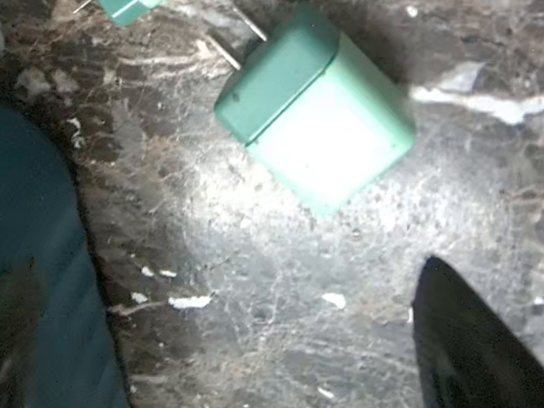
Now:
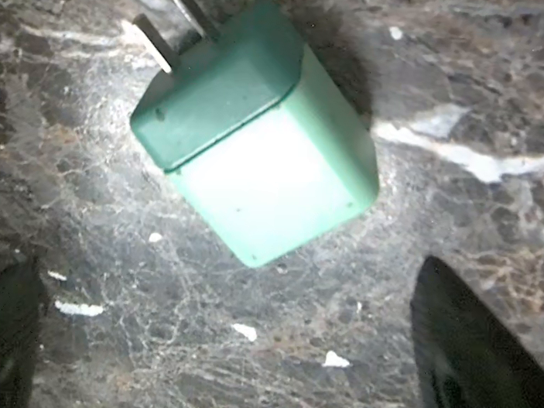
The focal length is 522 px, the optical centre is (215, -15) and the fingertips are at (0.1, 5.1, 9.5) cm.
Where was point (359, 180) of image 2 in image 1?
[399, 126]
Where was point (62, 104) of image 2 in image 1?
[157, 118]
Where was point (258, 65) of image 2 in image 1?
[304, 44]
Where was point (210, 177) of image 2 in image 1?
[281, 143]
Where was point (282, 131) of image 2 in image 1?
[330, 93]
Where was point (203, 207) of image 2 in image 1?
[278, 172]
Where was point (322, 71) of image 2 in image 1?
[357, 49]
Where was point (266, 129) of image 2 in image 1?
[318, 94]
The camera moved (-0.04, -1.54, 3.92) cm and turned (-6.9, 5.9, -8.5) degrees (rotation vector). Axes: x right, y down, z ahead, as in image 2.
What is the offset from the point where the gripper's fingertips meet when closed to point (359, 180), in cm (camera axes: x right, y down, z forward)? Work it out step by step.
Match in image 1: (399, 126)
Lens distortion: small
Without the rotation = (399, 126) rotated by (6.9, -5.9, 8.5) degrees = (320, 78)
Parallax in y = 78 - 180 = -102 px
Pixels from centre = 78 - (-15) = 93 px
Depth = (focal length · move down - pixels from centre · move ahead) / parallax = (522 · (-1.54) - 93 · 3.92) / (-102) = (-803.88 - 364.56) / (-102) = -1168.44 / (-102) = 11.5 cm
Right of the camera ≈ 3.2 cm
Down from the camera ≈ 4.0 cm
Offset = (right, down, depth) - fingertips = (3.2, 4.0, 11.5) - (0.1, 5.1, 9.5) = (3.1, -1.1, 2.0) cm
Would the fingertips close on that exact spot? no
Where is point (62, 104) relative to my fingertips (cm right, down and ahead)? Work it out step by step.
Match in image 1: (157, 118)
Lens distortion: small
Without the rotation = (157, 118) rotated by (6.9, -5.9, 8.5) degrees = (89, 41)
Parallax in y = 41 - 104 = -63 px
Pixels from centre = 41 - (-15) = 56 px
Depth = (focal length · move down - pixels from centre · move ahead) / parallax = (522 · (-1.54) - 56 · 3.92) / (-63) = (-803.88 - 219.52) / (-63) = -1023.4 / (-63) = 16.2 cm
Right of the camera ≈ -4.8 cm
Down from the camera ≈ 3.4 cm
Offset = (right, down, depth) - fingertips = (-4.8, 3.4, 16.2) - (0.1, 5.1, 9.5) = (-4.9, -1.7, 6.7) cm
Would the fingertips close on that exact spot? no
